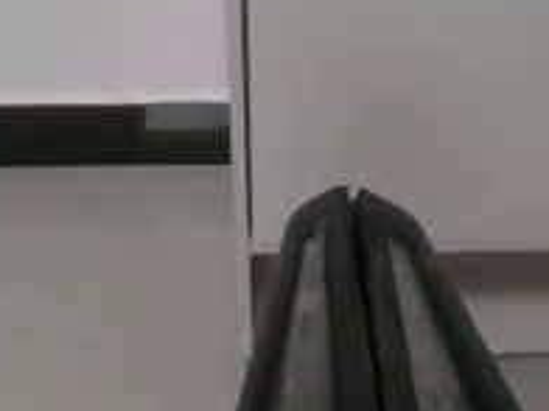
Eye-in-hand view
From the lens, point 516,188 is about 0.685m away.
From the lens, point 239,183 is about 0.660m away.
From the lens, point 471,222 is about 0.706m away.
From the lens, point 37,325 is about 0.857m away.
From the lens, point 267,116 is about 0.620m away.
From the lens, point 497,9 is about 0.579m away.
